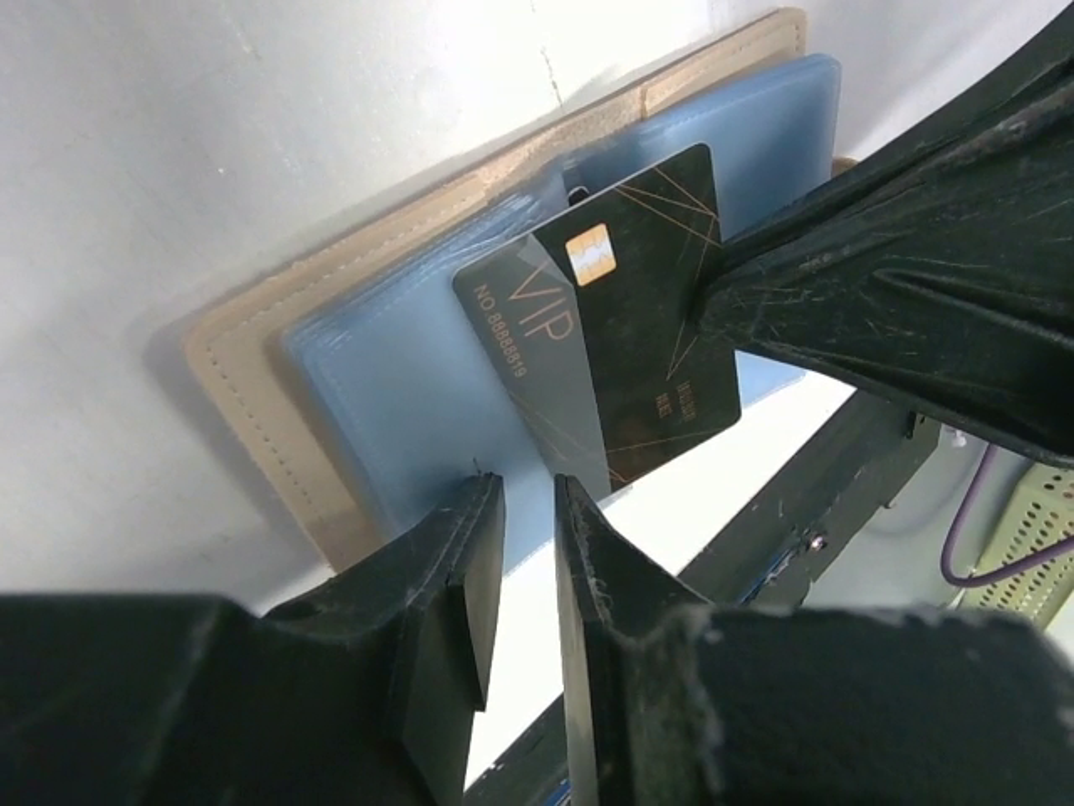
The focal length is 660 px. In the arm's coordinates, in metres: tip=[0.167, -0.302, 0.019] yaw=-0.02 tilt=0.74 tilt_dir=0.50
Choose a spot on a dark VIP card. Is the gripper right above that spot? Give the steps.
Dark VIP card: pixel (576, 309)
Going straight down, the gripper lands at: (510, 470)
Error right in the image ~ 0.014 m
Error up in the image ~ 0.038 m
Image right, in the arm's axes = (cos(yaw), sin(yaw)) = (cos(-0.02), sin(-0.02)) = (1.000, -0.020)
Image up, in the arm's axes = (-sin(yaw), cos(yaw)) = (0.020, 1.000)
Move = error right * image right + error up * image up = 0.014 * (1.000, -0.020) + 0.038 * (0.020, 1.000) = (0.015, 0.038) m
Goal = tip + move = (0.167, -0.302) + (0.015, 0.038) = (0.182, -0.264) m
Distance to move = sqrt(0.015**2 + 0.038**2) = 0.041 m
Lined up (within 0.02 m)? 0.041 >= 0.02, so no
